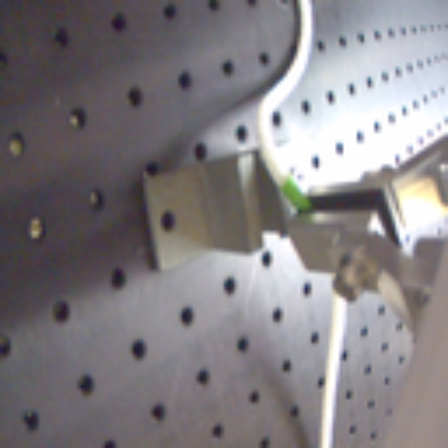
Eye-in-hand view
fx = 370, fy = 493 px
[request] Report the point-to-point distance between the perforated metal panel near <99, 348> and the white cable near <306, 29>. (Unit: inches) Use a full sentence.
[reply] The 3D distance between the perforated metal panel near <99, 348> and the white cable near <306, 29> comes to 6.4 inches.
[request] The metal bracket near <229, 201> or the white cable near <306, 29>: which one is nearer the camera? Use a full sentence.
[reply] Between the metal bracket near <229, 201> and the white cable near <306, 29>, the one closer to the camera is the metal bracket.
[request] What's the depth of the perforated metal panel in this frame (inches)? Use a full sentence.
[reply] In this image, the depth of the perforated metal panel is roughly 5.4 inches.
